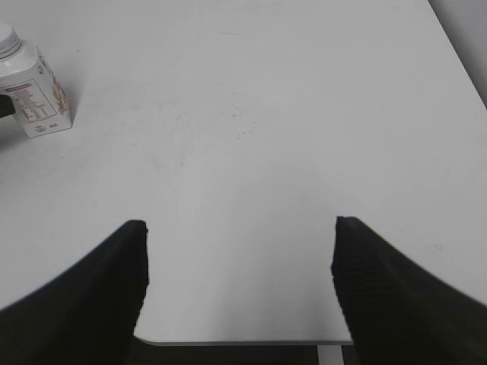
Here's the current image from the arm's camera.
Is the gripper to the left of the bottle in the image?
No

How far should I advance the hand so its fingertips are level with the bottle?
297 mm

